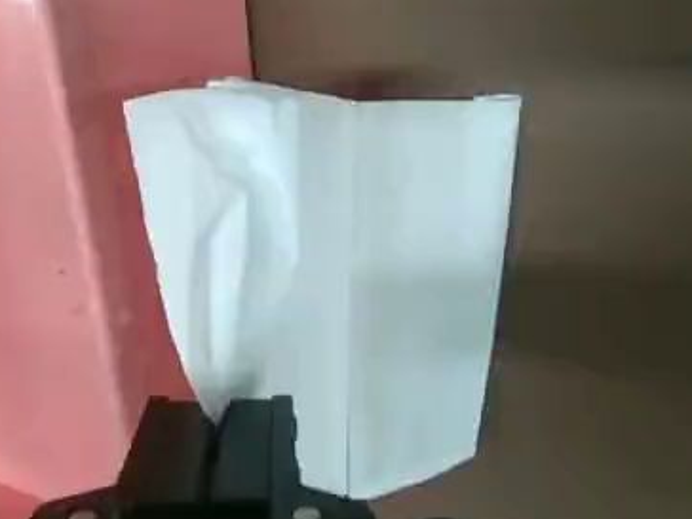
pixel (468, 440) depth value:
10.5 inches.
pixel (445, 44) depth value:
8.9 inches.
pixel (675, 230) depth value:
8.7 inches.
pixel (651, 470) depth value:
9.9 inches.
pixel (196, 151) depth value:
6.2 inches.
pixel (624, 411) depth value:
9.8 inches.
